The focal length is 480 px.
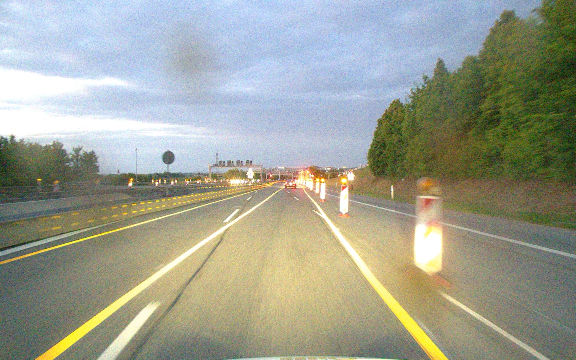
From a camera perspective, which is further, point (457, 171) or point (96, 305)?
point (457, 171)

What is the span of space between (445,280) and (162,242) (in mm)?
6761

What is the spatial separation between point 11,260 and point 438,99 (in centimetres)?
4168

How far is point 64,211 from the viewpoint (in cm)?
1563

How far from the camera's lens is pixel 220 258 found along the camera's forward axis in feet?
30.3

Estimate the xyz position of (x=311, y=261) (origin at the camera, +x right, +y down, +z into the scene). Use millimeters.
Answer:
(344, 1497, 9003)

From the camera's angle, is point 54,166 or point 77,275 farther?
point 54,166

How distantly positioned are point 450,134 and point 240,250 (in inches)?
1302

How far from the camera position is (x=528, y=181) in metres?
27.6

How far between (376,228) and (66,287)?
10.3 metres

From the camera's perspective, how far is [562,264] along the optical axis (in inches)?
350

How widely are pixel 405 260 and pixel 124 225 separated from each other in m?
9.71

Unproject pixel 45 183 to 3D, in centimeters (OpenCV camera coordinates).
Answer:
(-3559, 84, 6975)

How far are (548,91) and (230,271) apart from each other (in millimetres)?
24723

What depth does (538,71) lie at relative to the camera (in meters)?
25.4

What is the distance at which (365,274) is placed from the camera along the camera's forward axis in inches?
303

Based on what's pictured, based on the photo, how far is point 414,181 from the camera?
47.9m

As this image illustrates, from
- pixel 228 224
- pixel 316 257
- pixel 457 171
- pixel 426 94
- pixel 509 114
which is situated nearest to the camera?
pixel 316 257

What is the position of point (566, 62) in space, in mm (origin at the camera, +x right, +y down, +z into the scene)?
(13967, -5547, 24682)

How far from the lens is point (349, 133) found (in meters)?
20.3

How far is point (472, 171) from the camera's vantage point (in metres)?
35.0

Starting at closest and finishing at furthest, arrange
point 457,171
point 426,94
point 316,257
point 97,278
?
1. point 97,278
2. point 316,257
3. point 457,171
4. point 426,94
